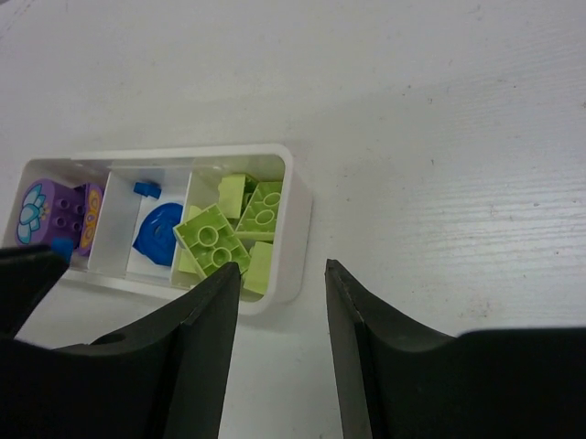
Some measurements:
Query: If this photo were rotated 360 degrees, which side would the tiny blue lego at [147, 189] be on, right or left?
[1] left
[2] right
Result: 1
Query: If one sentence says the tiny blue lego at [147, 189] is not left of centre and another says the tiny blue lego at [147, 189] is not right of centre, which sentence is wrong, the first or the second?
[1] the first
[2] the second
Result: 1
